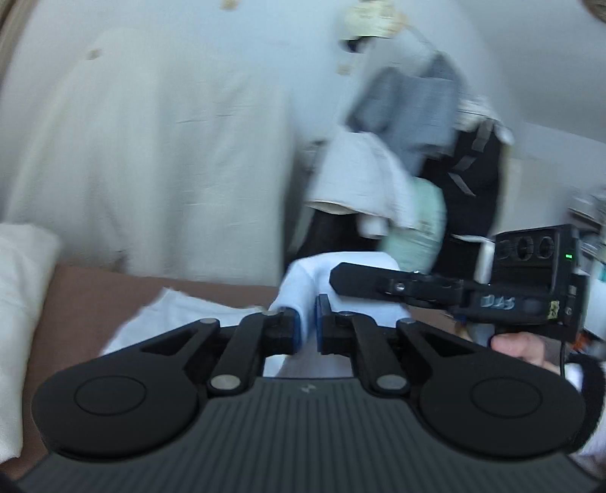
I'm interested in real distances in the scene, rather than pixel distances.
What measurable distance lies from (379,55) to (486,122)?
70.8cm

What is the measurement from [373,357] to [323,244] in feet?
3.214

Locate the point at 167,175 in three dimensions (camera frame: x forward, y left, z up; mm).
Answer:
(608, 329, 152)

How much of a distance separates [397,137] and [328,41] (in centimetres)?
55.6

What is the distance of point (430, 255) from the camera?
4.302 ft

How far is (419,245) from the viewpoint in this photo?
122.5 centimetres

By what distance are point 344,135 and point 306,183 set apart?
302mm

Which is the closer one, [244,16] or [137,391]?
[137,391]

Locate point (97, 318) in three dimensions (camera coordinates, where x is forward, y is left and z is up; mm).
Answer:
(321, 306, -117)

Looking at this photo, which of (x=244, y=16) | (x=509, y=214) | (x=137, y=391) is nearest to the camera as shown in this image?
(x=137, y=391)

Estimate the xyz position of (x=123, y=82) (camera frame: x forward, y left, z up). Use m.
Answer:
(0.495, 0.436, 0.372)

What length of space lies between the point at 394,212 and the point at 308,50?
0.794 meters

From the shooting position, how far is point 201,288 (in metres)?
0.535

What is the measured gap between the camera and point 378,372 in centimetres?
6.6

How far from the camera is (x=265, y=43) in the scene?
944mm

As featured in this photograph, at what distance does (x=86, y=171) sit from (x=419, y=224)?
3.608 feet

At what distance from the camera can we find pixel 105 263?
0.560 m

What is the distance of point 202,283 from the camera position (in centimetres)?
55.4

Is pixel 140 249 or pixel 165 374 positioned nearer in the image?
pixel 165 374

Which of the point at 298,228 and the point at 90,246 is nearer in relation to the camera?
the point at 90,246

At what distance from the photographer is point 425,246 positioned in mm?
1254

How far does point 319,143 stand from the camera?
1064 millimetres

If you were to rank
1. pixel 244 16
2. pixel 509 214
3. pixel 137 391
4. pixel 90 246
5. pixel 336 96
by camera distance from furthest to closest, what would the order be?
pixel 509 214 → pixel 336 96 → pixel 244 16 → pixel 90 246 → pixel 137 391
